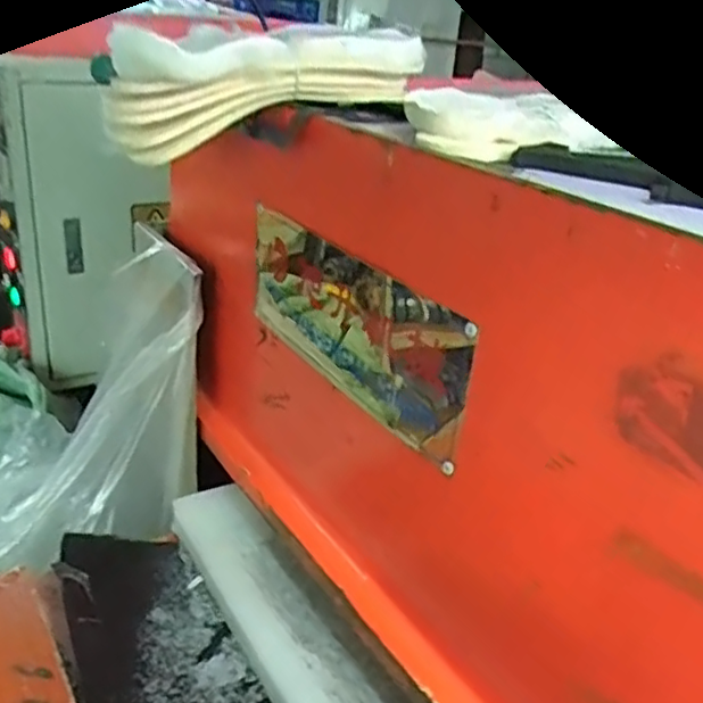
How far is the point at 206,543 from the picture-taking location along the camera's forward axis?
693 mm

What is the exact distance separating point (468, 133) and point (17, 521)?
1.744ft

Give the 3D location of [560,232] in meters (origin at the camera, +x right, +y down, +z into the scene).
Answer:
(0.097, -0.055, 0.347)

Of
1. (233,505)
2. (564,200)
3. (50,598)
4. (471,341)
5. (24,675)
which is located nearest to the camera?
(564,200)

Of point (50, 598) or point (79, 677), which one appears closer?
point (79, 677)

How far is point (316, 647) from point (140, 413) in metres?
0.271

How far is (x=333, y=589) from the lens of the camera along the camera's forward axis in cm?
58.1

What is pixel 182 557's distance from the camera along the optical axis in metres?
0.694

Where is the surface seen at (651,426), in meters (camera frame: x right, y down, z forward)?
(0.132, 0.033, 0.329)

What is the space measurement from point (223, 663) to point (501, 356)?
0.358 metres

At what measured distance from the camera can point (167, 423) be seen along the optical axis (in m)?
0.726

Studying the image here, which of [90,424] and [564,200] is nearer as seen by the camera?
[564,200]

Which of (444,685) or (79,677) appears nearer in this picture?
(444,685)

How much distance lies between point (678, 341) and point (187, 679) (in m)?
0.458

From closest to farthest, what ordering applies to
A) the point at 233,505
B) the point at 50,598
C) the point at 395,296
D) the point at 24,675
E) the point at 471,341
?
the point at 471,341 < the point at 395,296 < the point at 24,675 < the point at 50,598 < the point at 233,505

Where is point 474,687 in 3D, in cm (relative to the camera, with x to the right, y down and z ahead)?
(7.8, 21.2, 47.0)

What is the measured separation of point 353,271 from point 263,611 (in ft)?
0.976

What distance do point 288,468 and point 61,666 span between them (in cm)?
23.1

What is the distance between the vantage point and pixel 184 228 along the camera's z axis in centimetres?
78.7

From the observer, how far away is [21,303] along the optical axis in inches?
44.14

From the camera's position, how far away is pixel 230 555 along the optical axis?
675mm

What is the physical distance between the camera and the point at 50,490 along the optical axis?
69.3 centimetres

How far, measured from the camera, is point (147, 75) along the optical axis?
47.2 centimetres
